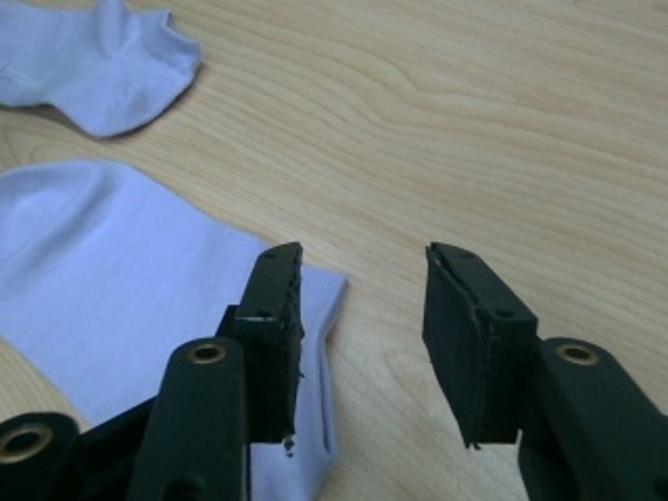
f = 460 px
Q: What's the distance from my viewpoint to pixel x=276, y=378 in cm? Roughly is fine.
A: That's 8 centimeters.
Q: Is pixel x=272, y=295 nearer to the camera than pixel x=28, y=186, or the other way round?
A: Pixel x=272, y=295 is nearer the lens.
Q: From the camera, how far is pixel x=103, y=370 in cm? Roughly is fine.
A: Approximately 15 centimeters.
Q: depth of pixel x=88, y=330
Measure in cm. Roughly is fine.
A: Close to 16 centimeters.
